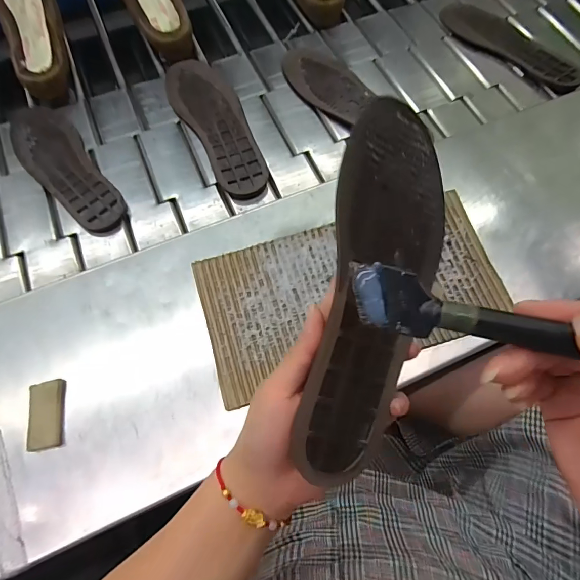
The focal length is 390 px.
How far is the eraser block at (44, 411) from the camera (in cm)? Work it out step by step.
Opposite edges: (48, 380), (45, 450)
Real size ≈ 6.4 cm
Size in pixels = √((48 − 45)² + (450 − 380)²) = 70 px
Depth = focal length × real size ÷ size in pixels = 390 × 6.4 ÷ 70 = 35.7 cm
